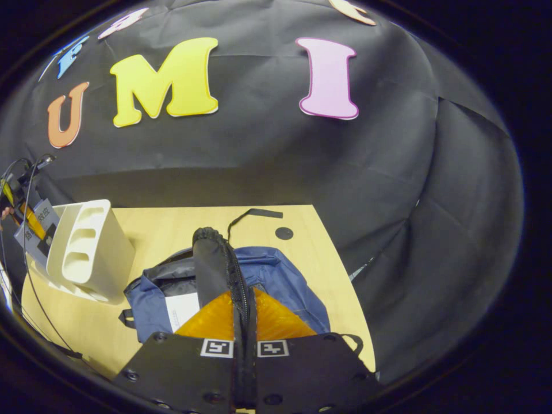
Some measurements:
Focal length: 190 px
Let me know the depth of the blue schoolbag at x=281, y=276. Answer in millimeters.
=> About 401 mm.
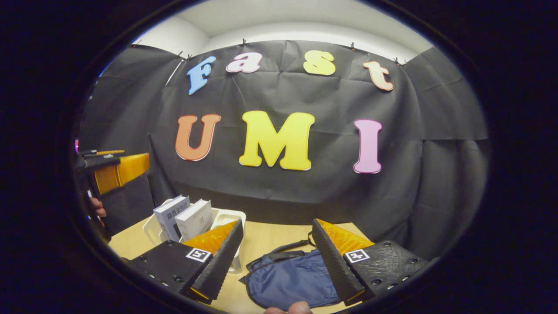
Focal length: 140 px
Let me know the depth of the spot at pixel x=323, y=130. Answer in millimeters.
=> About 664 mm.
